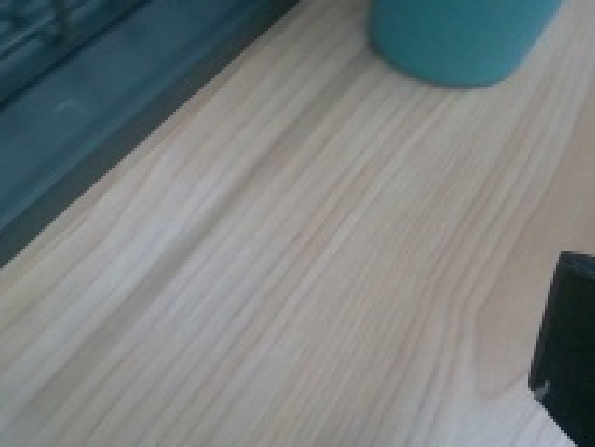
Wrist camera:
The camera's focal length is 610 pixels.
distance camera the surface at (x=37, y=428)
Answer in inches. 5.4 inches.
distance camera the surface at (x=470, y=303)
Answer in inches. 7.0 inches.
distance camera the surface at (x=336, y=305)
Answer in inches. 6.7 inches.
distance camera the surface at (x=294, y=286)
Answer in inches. 6.8 inches.
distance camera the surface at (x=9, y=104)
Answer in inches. 6.6 inches.
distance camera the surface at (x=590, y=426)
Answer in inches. 3.5 inches.
